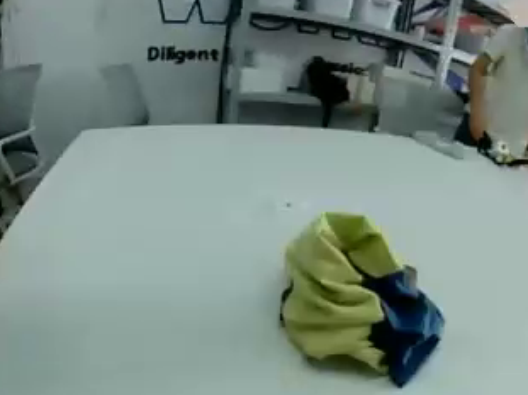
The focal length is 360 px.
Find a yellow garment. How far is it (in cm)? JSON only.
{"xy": [331, 312], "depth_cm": 32.8}
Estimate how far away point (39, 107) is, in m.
1.790
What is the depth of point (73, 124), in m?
2.037
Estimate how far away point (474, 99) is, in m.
1.493
